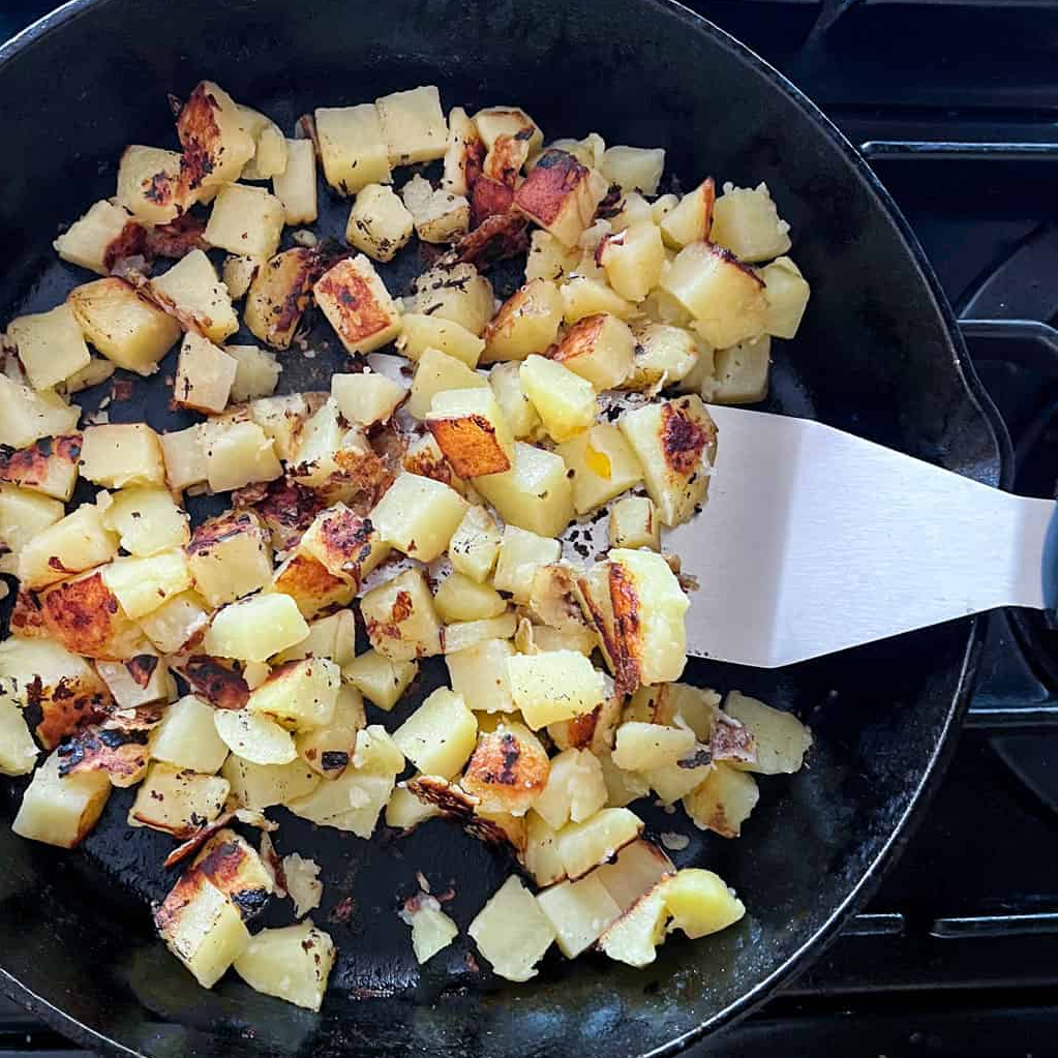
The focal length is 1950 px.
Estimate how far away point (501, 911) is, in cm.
52.6
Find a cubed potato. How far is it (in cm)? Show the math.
Position in the image: (673, 454)
Edges: (666, 400), (682, 522)
Size in the image = sqrt((682 - 666)**2 + (522 - 400)**2) = 123 px
Actual size ~ 3.3 cm
Depth = focal length * actual size / size in the image = 1950 * 3.3 / 123 = 52.3 cm
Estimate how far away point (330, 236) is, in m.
0.560
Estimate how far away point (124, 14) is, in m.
0.517
